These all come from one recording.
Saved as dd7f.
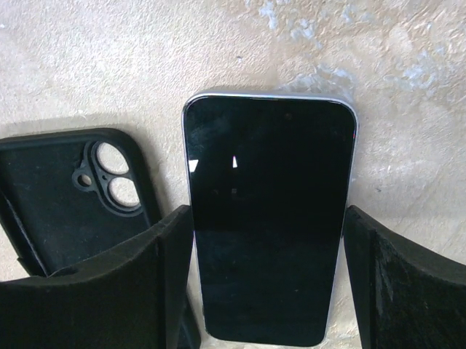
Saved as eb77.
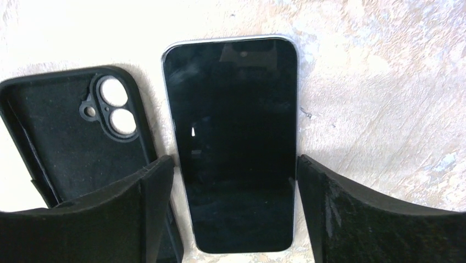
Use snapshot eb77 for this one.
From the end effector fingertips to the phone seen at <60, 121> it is 105 millimetres.
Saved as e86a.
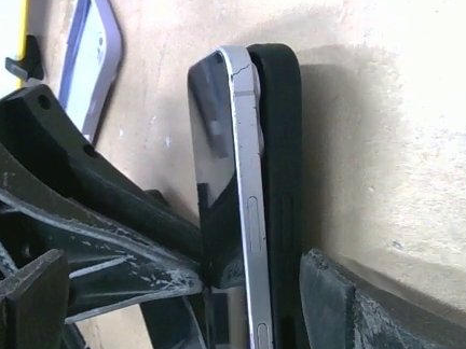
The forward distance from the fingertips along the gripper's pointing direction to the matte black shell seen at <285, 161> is 22 millimetres.
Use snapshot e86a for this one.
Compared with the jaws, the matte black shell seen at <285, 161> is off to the right.
